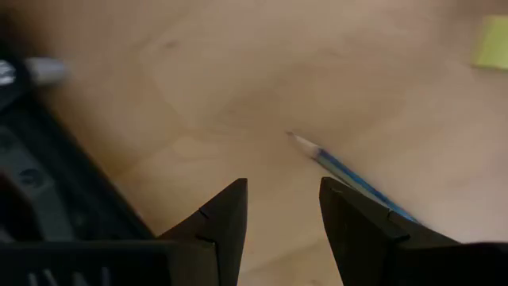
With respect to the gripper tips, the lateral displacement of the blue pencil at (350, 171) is 4.2 cm right.
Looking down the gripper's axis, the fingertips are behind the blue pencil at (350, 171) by 3.4 cm.
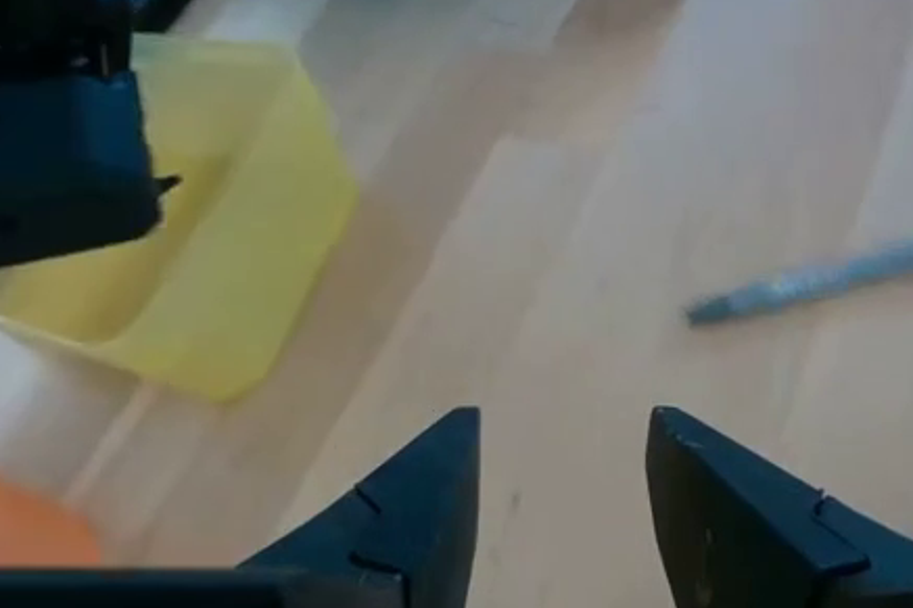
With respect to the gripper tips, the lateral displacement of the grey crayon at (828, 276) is 9.4 cm right.
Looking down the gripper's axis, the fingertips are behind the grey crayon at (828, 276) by 11.6 cm.
